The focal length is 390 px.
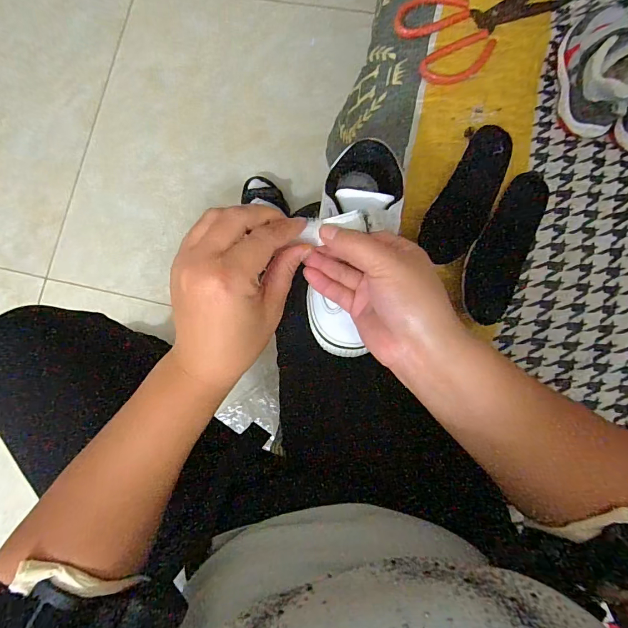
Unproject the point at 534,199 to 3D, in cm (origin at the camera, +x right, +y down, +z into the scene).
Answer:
(25.2, -13.2, 46.3)

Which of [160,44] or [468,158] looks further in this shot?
[160,44]

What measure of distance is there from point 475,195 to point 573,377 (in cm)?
23.3

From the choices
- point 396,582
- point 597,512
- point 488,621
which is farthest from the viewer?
point 597,512

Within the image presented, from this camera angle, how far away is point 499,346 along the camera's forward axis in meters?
0.462

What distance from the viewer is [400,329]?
0.823 feet

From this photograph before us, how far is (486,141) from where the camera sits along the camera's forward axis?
460 mm

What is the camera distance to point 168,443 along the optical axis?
0.248m

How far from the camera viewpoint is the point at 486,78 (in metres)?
0.494

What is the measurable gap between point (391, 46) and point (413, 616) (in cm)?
60.8

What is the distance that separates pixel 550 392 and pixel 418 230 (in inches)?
9.53

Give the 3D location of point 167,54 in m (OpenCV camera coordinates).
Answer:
(-0.370, -0.656, 0.956)

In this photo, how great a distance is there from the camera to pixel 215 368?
0.248 metres

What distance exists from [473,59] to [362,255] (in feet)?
1.340

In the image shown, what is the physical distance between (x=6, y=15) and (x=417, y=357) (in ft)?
4.550

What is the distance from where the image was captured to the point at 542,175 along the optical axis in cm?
47.1

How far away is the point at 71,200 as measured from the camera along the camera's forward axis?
2.999 ft

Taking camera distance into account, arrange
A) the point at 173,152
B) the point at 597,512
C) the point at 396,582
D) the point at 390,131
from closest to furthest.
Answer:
the point at 396,582
the point at 597,512
the point at 390,131
the point at 173,152

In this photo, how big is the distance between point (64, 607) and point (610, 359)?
53.8 cm

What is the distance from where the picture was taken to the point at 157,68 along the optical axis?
95.1 centimetres

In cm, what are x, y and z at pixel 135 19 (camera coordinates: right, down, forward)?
(-45.2, -74.7, 95.4)

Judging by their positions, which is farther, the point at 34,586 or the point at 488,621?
the point at 34,586

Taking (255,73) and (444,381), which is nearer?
(444,381)
